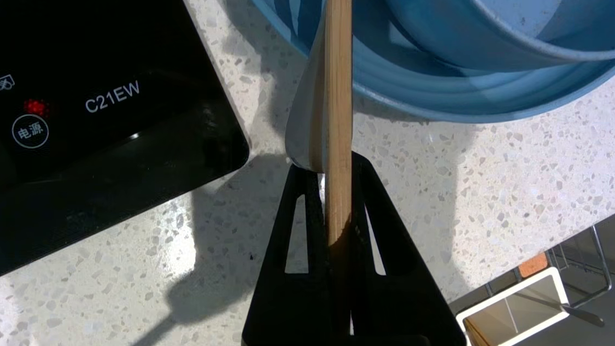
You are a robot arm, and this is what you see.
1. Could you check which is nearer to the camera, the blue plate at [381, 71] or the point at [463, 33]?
The point at [463, 33]
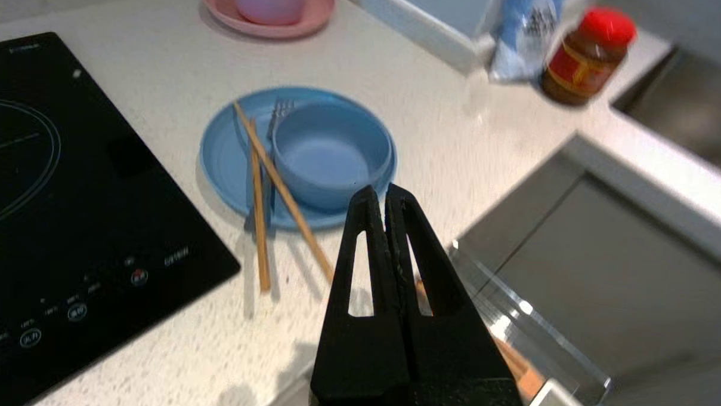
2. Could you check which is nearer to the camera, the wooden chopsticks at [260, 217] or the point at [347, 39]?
The wooden chopsticks at [260, 217]
